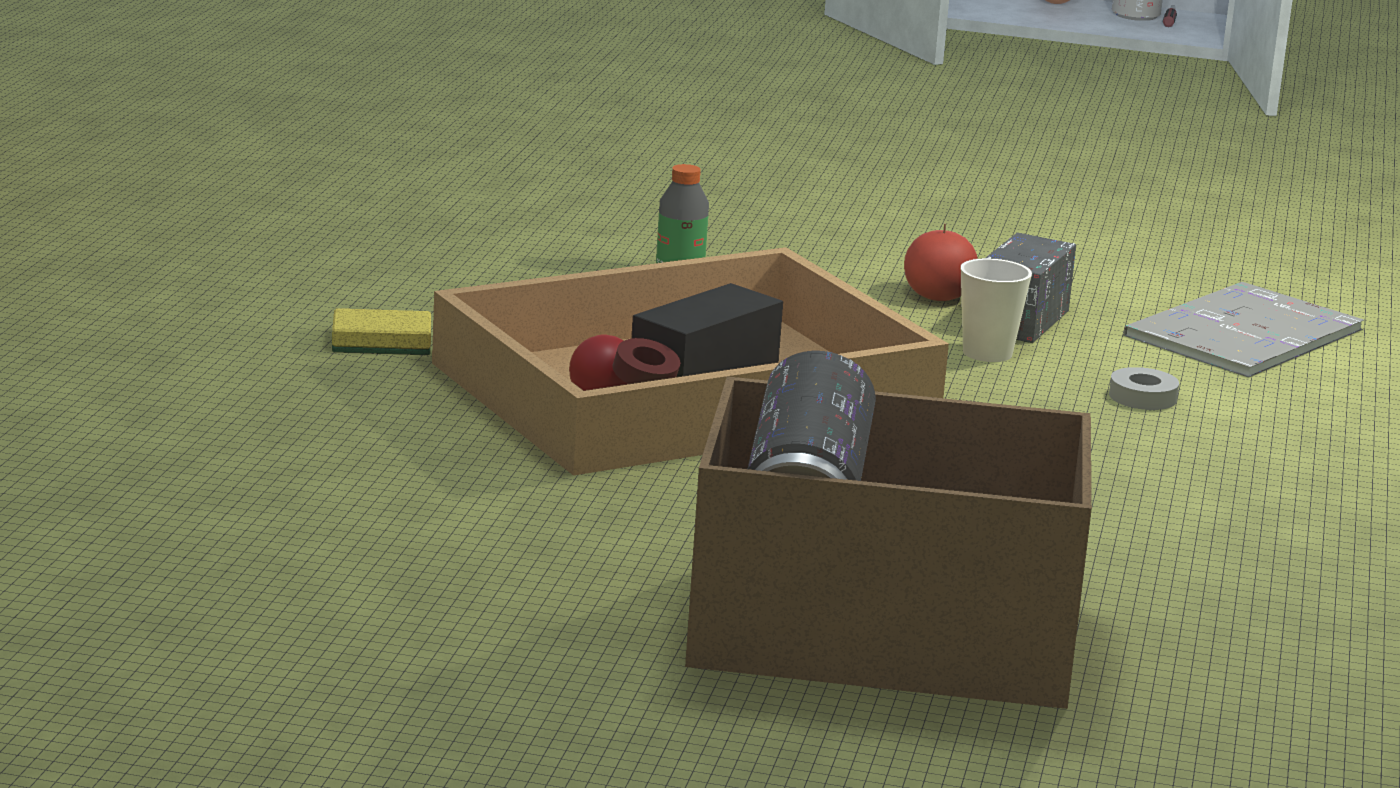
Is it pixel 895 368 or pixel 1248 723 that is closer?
pixel 1248 723

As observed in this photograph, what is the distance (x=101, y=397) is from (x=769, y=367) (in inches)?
24.56

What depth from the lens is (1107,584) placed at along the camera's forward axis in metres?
2.567

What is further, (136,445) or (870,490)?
(136,445)

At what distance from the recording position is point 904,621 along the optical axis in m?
2.334

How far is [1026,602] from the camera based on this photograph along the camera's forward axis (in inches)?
91.19

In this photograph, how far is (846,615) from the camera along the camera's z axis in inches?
92.04

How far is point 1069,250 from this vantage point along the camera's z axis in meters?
3.167

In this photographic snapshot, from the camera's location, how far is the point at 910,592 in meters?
2.325

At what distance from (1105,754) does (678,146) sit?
61.51 inches

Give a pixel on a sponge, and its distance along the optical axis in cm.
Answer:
[381,331], 295.9 cm

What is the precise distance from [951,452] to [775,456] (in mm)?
227

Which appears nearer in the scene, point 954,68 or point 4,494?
point 4,494

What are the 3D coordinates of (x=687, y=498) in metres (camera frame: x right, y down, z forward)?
(-0.011, 0.093, 2.681)

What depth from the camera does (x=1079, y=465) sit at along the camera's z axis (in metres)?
2.419

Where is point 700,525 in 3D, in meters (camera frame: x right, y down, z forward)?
(0.000, 0.101, 2.325)

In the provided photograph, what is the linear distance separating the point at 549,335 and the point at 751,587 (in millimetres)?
713

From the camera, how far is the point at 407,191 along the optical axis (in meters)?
3.457
